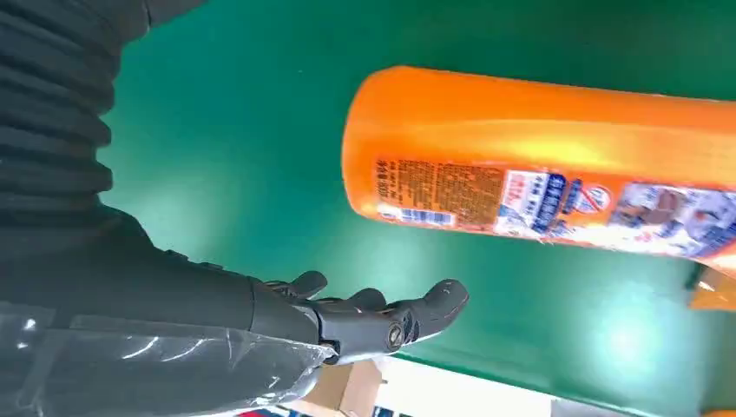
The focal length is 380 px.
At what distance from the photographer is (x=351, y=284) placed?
45.7cm

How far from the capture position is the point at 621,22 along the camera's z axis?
0.162m

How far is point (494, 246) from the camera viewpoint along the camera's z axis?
31.2 centimetres

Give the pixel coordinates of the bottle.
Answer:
(538, 165)

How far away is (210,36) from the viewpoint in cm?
23.6

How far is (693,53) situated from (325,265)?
0.358m

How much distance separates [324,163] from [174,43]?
13.0cm

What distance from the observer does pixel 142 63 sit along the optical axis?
273 mm

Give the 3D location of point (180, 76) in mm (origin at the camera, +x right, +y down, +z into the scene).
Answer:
(-137, -98, 272)

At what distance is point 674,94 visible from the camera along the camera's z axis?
7.00 inches

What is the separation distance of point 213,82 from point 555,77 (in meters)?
0.221

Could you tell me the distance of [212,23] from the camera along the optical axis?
22.8cm

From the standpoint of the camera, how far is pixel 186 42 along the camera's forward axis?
24.5 centimetres

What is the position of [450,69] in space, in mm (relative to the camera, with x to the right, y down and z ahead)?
(45, -77, 204)

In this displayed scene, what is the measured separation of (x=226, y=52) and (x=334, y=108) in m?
0.078
